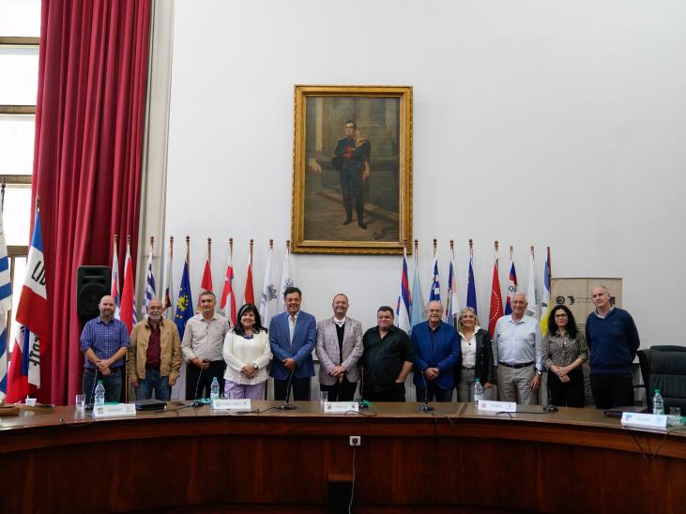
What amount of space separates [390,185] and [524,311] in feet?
6.39

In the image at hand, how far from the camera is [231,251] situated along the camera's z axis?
21.3 feet

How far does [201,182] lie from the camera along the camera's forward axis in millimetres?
6595

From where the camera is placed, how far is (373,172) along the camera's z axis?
21.5ft

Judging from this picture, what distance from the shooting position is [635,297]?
635 cm

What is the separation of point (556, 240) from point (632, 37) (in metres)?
2.36

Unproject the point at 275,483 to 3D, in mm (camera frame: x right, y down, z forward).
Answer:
(-399, 1340, 3681)

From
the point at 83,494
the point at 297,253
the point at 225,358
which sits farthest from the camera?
the point at 297,253

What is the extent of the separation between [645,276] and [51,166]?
6.41m

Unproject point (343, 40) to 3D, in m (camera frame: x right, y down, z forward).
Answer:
(0.00, -2.32, 6.68)

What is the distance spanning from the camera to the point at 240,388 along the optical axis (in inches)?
204

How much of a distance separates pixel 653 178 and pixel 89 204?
233 inches

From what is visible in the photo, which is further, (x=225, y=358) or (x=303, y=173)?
(x=303, y=173)

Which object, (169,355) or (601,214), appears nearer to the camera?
(169,355)

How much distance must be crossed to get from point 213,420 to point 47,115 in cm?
466

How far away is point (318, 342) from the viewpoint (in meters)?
5.44

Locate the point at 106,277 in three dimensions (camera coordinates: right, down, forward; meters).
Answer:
(-2.18, 0.19, 5.76)

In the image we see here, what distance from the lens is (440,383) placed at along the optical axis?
5263mm

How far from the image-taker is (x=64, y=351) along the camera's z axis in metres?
6.44

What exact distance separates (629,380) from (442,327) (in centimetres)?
155

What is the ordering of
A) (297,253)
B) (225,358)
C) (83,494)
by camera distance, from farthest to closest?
(297,253), (225,358), (83,494)

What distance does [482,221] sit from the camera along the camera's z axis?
256 inches

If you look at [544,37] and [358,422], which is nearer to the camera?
[358,422]
